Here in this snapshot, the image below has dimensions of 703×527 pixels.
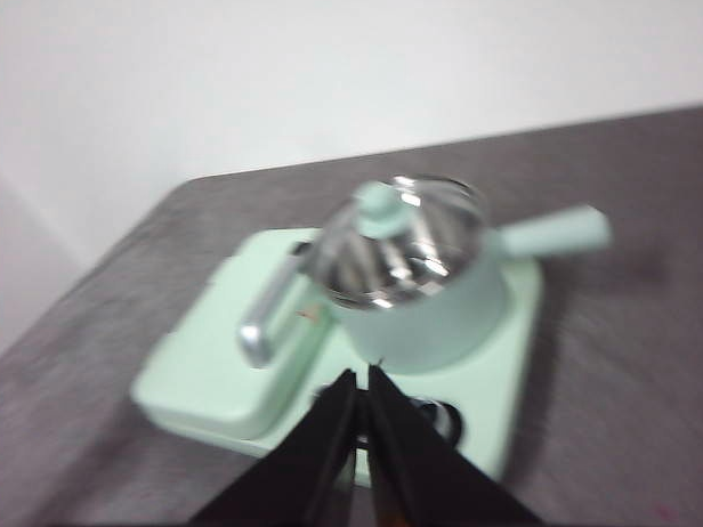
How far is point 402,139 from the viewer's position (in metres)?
0.867

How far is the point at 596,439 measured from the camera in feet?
1.265

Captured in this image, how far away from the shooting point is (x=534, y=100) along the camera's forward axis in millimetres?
731

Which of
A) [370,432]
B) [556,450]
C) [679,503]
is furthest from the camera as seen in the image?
[556,450]

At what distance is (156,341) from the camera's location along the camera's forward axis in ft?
2.330

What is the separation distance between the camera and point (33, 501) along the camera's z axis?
22.23 inches

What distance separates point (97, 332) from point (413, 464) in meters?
0.815

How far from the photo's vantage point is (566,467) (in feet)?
1.245

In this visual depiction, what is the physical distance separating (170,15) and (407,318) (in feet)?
2.516

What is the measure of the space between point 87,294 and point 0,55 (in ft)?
2.034

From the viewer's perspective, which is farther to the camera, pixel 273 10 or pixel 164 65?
pixel 164 65

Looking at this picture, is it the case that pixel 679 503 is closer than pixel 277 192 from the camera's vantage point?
Yes

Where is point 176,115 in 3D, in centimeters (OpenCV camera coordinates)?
(-35.1, -29.7, 104.1)

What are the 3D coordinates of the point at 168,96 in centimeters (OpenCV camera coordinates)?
(-35.8, -32.7, 101.5)

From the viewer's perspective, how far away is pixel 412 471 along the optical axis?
7.8 centimetres

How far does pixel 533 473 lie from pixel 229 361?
27.3 cm

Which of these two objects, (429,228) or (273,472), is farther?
(429,228)

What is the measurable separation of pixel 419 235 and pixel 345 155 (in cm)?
55.5

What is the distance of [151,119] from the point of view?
3.534 feet

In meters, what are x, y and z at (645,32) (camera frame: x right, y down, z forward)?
(0.355, -0.279, 0.617)

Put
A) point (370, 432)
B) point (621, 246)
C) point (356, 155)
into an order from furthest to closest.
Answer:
point (356, 155)
point (621, 246)
point (370, 432)

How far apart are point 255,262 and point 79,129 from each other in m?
0.836

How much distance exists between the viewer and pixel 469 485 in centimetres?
7.4
